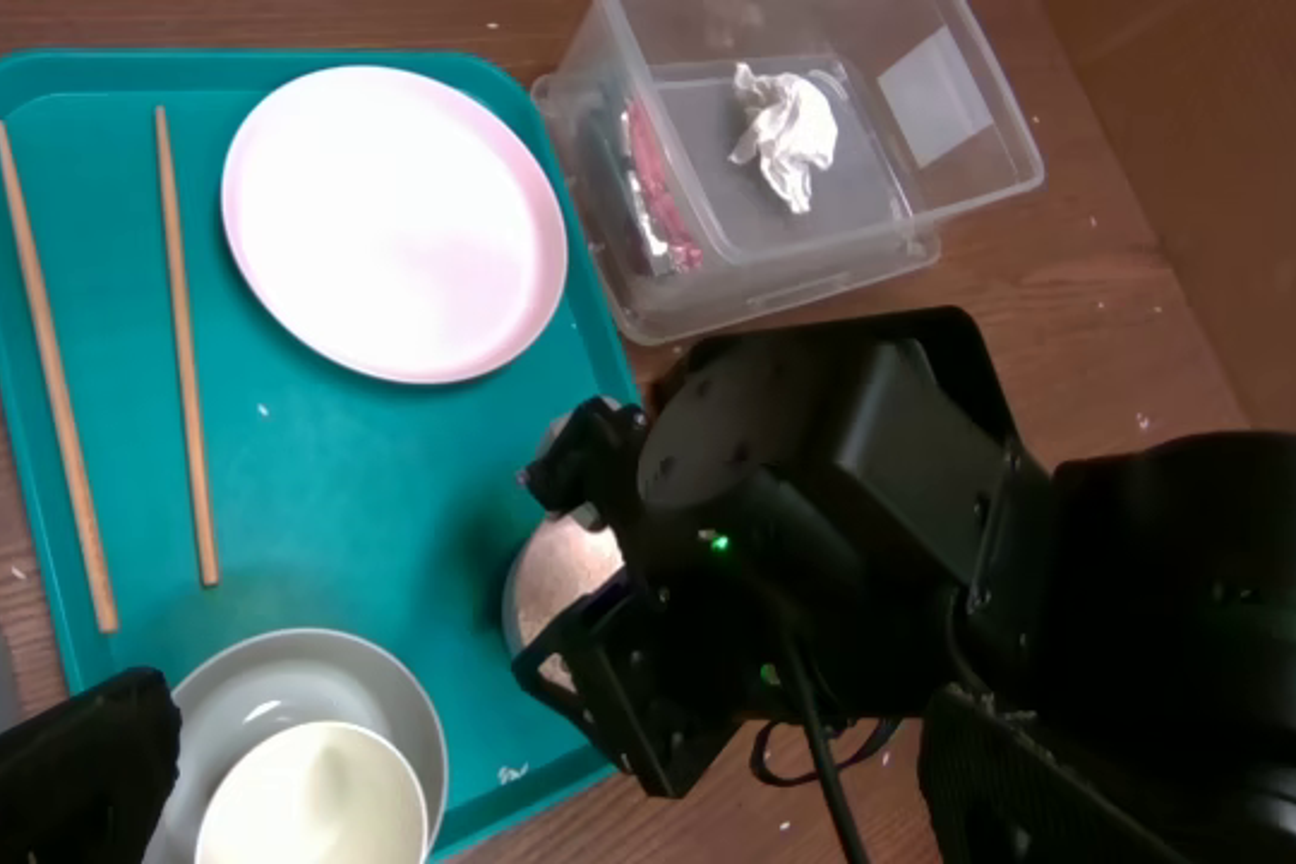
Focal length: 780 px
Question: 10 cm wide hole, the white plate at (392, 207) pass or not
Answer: No

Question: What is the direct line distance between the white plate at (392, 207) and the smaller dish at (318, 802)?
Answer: 30.0 cm

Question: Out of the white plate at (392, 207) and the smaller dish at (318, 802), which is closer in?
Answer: The smaller dish

